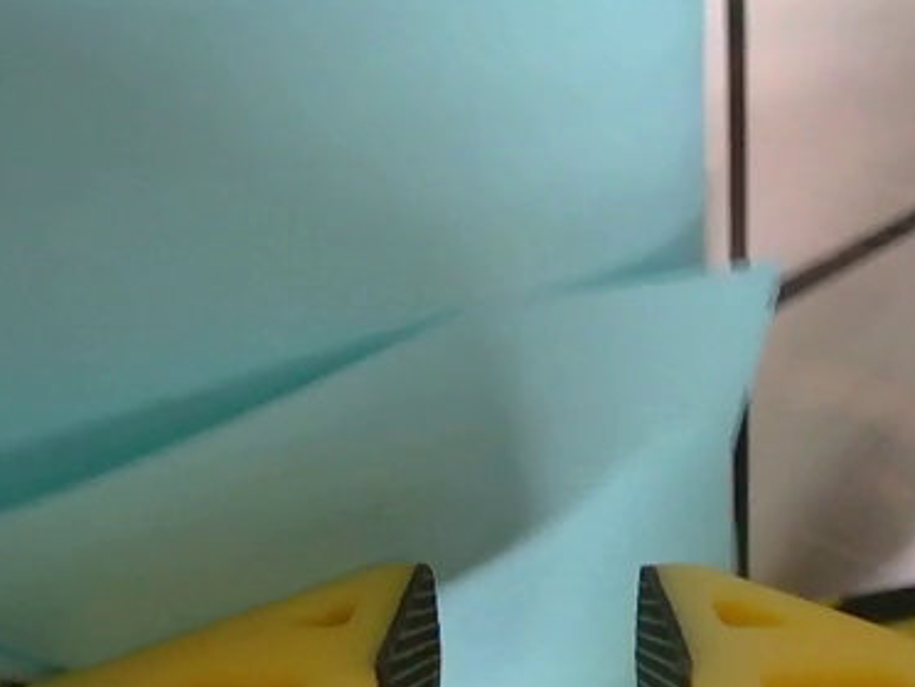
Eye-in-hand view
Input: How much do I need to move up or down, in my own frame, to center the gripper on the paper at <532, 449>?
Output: Offset is 0.7 cm up.
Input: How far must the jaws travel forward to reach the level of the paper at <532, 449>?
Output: 1.5 cm more.
